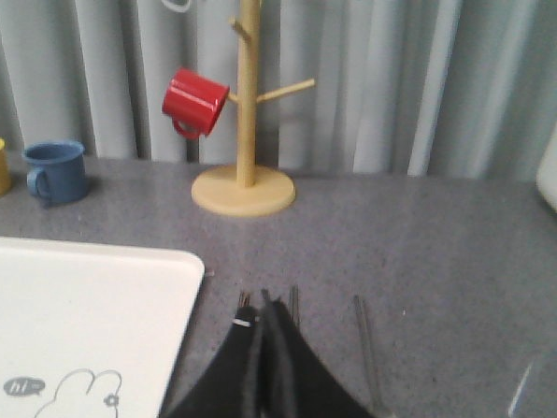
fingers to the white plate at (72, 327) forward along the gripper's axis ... 10.1 inches
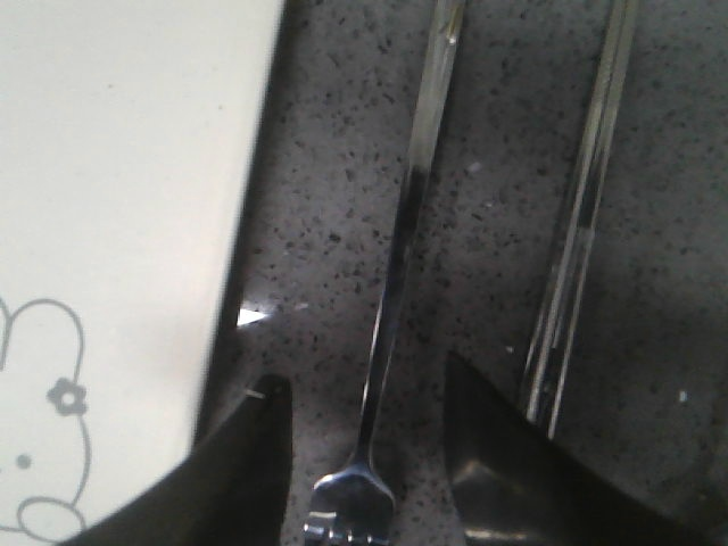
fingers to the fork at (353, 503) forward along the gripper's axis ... 1.4 inches
